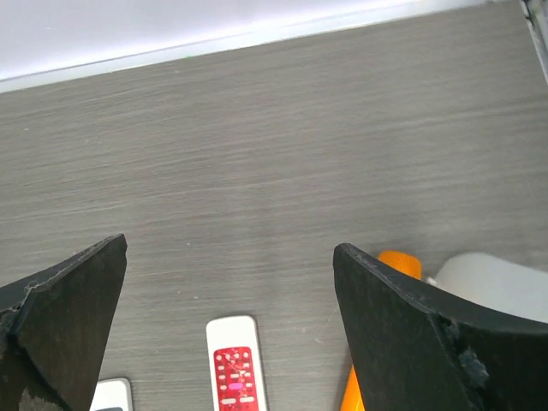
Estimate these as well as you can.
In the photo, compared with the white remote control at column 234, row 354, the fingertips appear higher.
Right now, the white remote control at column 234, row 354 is 10.9 inches from the gripper tips.
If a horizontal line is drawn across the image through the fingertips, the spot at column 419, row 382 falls below it.
